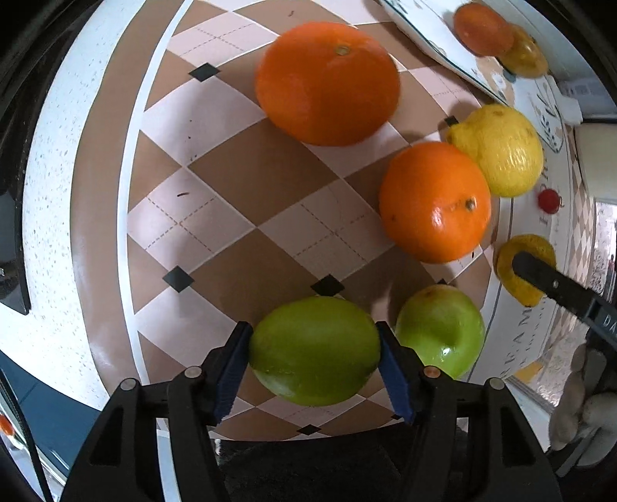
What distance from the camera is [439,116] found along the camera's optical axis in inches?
3.67

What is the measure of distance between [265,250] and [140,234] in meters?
0.06

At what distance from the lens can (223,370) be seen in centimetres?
7.7

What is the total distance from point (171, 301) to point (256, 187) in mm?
62

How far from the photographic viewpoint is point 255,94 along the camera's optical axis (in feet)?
0.25

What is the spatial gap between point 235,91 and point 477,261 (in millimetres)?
165

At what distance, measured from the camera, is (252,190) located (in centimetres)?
8.8

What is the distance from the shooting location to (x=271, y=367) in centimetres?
9.2

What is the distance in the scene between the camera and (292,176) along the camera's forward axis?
9.0cm

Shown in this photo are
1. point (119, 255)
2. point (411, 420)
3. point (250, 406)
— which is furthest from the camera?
point (250, 406)

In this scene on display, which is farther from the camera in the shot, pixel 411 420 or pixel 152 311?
pixel 152 311

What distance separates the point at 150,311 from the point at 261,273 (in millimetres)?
56

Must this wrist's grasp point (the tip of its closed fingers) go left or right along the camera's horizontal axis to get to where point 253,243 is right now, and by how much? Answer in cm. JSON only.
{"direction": "left", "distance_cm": 2.3}

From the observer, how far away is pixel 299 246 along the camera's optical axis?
0.10m

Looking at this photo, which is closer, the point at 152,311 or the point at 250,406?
the point at 152,311

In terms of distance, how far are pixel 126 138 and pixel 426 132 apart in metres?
0.14

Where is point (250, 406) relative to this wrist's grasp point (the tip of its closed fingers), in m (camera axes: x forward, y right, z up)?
(0.006, -0.041, -0.063)

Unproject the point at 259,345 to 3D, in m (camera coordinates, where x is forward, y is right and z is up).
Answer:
(0.095, -0.022, -0.035)

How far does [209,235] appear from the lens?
8.8 centimetres

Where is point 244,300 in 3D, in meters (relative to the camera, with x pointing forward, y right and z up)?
(0.100, -0.029, -0.016)

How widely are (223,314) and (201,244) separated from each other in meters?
0.03

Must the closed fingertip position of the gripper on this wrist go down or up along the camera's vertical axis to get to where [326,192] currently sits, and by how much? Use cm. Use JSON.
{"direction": "up", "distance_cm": 6.4}

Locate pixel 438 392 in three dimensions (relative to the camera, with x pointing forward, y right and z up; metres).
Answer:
(0.061, 0.042, -0.043)

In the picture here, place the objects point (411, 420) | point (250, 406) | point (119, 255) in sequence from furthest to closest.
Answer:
point (250, 406), point (119, 255), point (411, 420)

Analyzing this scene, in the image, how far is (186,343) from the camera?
0.321 ft

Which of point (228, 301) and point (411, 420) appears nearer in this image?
point (411, 420)

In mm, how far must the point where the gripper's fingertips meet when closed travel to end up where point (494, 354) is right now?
161
